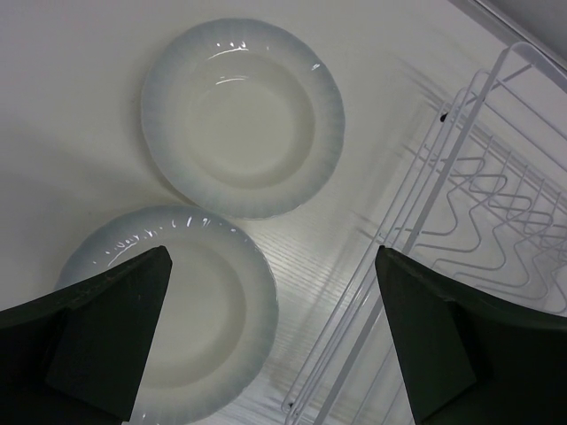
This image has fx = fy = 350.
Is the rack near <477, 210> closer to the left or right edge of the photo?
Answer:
Right
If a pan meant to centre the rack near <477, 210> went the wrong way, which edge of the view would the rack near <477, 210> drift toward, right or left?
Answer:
Right
